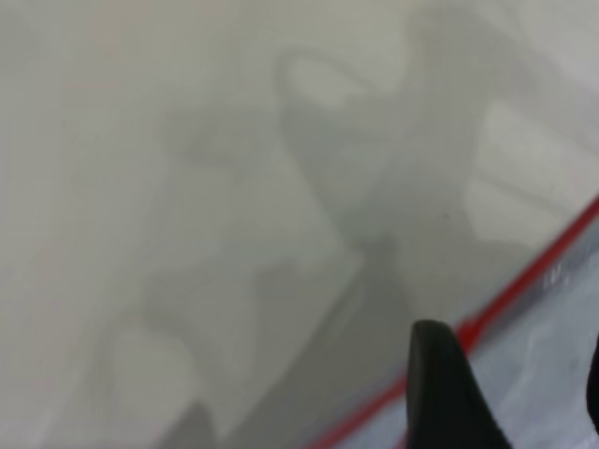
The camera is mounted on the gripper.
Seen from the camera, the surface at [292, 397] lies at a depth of 266 mm.
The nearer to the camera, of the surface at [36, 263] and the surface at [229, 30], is the surface at [36, 263].
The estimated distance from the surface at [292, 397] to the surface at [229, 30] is 214 mm.
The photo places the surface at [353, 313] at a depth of 297 mm.
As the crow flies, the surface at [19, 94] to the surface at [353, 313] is 194 mm.
